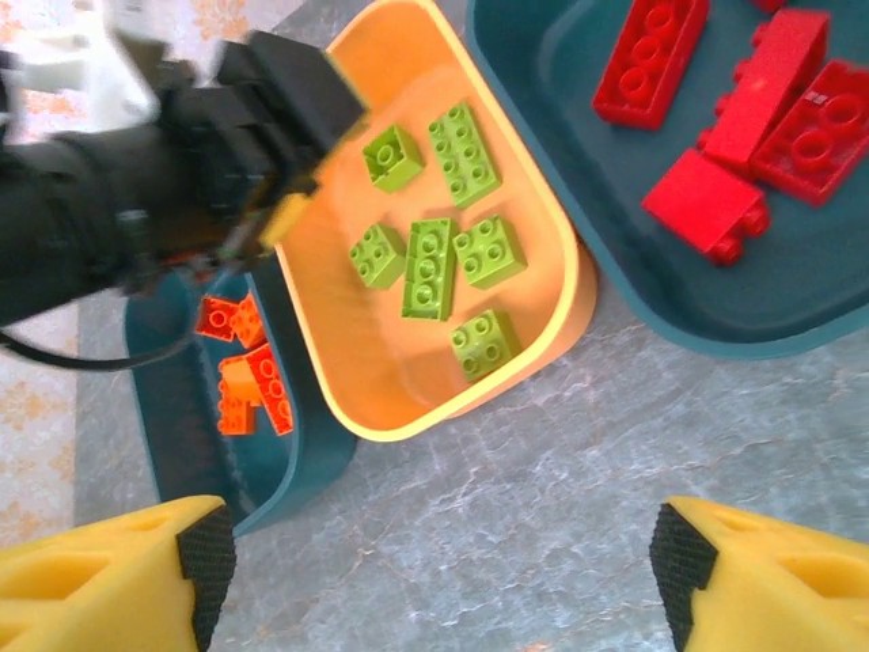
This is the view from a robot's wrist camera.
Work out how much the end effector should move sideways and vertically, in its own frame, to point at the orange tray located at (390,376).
Left 33 mm, down 110 mm
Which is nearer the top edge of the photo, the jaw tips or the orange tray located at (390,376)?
The orange tray located at (390,376)
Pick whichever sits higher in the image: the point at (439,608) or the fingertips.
The fingertips
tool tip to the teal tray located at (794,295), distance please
211 mm
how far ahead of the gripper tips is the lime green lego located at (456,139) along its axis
280 mm
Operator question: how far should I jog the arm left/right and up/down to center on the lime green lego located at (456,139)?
Right 10 mm, up 30 mm
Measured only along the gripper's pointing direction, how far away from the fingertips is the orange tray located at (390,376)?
225 mm
